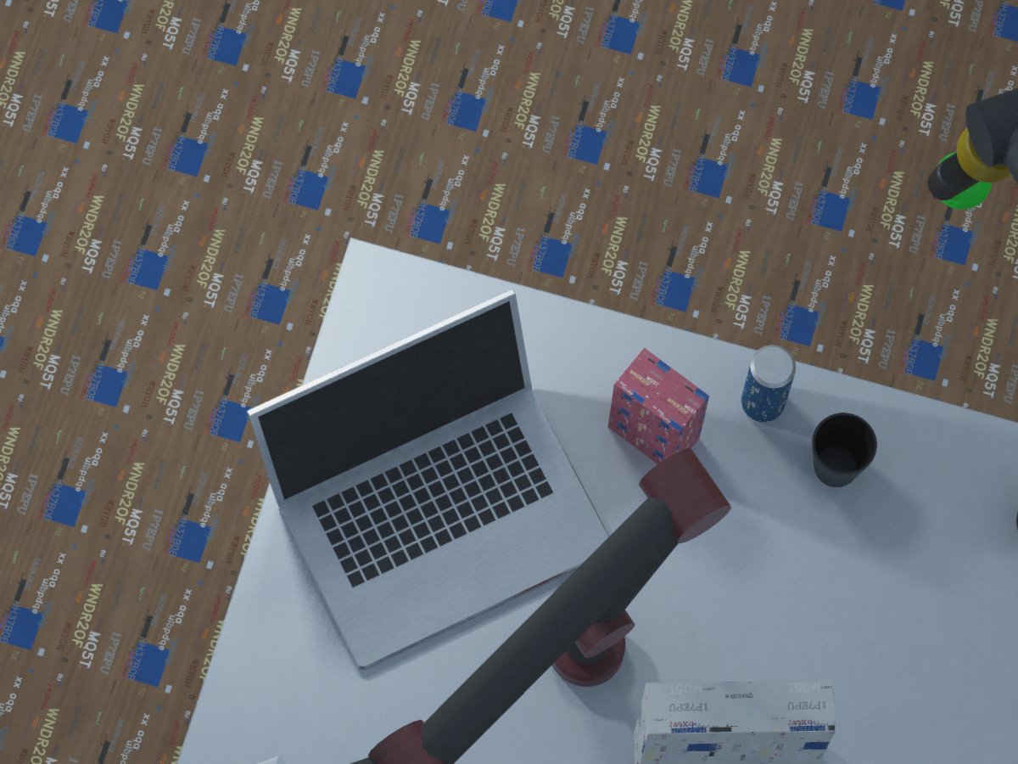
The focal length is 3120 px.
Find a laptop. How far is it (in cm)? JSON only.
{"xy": [426, 482], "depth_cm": 369.2}
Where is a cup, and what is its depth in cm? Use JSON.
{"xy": [842, 448], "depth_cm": 372.3}
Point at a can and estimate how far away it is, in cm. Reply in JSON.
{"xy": [768, 383], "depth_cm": 361.1}
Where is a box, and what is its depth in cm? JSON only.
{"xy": [657, 408], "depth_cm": 357.2}
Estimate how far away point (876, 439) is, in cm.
373.2
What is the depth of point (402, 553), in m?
3.663
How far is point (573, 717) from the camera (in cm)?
361.5
